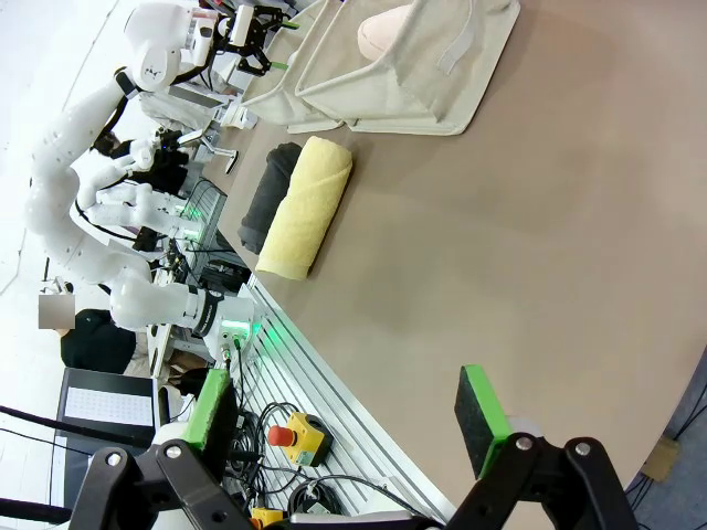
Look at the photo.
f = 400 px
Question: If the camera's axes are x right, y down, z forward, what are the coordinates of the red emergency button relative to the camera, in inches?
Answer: (-4.2, 11.2, 26.0)

